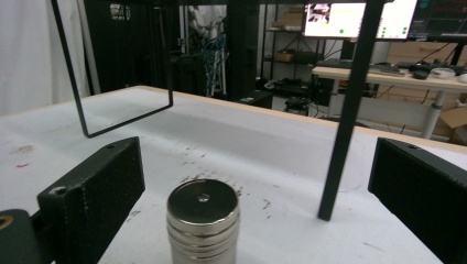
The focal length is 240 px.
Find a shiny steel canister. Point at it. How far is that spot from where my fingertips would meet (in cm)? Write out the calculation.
Where the fingertips would meet: at (252, 145), depth ≈ 11.2 cm
Shiny steel canister: at (203, 211), depth ≈ 12.5 cm
Ahead = object depth - fingertip depth = 12.5 - 11.2 = 1.3 cm
Right of the fingertips ≈ -2.5 cm
Down from the fingertips ≈ 3.6 cm
Straight-line distance = √(ahead² + right² + down²) = √(1.3² + (-2.5)² + 3.6²) = 4.6 cm
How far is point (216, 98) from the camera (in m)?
2.689
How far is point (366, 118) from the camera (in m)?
1.634
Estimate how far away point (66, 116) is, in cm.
46.7
